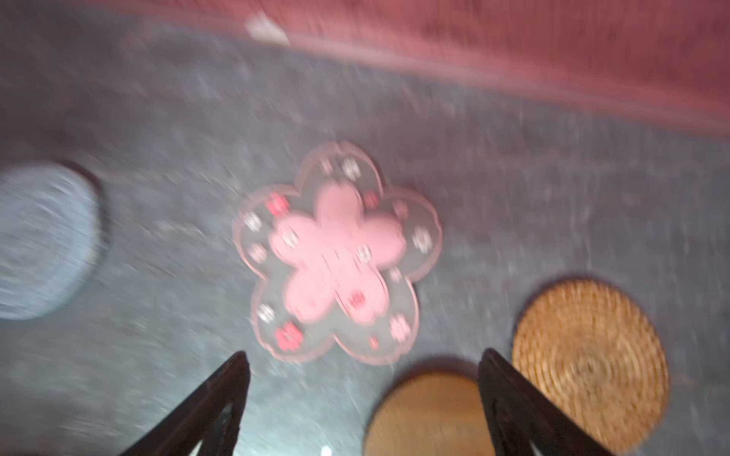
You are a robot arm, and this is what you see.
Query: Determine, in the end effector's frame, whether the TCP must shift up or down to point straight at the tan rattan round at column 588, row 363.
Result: down
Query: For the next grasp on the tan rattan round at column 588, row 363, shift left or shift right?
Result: right
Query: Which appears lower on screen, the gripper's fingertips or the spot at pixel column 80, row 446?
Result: the spot at pixel column 80, row 446
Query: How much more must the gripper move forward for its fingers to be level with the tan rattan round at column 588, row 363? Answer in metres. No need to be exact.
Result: approximately 0.06 m
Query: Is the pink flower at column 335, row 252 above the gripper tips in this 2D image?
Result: yep
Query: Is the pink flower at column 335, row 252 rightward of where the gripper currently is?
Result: nope
